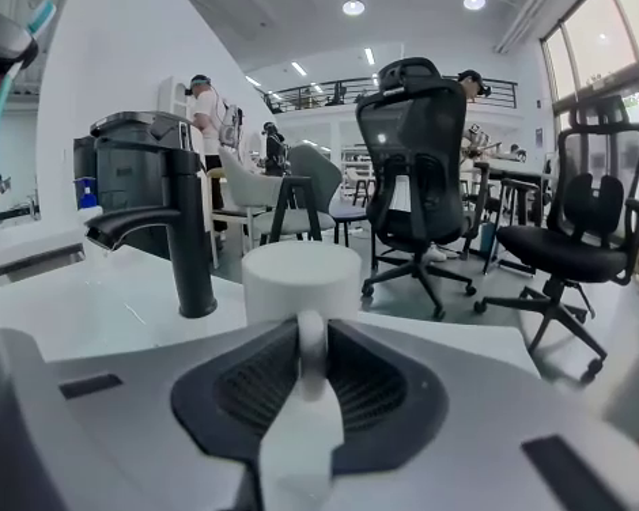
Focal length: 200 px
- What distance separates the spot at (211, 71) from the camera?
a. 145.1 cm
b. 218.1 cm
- b
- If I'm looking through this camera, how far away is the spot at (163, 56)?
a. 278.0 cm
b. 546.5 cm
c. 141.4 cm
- c
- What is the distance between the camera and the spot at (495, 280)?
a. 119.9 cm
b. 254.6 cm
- a
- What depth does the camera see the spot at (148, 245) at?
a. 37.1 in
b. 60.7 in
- a
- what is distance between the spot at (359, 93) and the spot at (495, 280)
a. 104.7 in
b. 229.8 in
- b
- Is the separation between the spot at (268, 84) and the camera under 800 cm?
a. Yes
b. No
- a
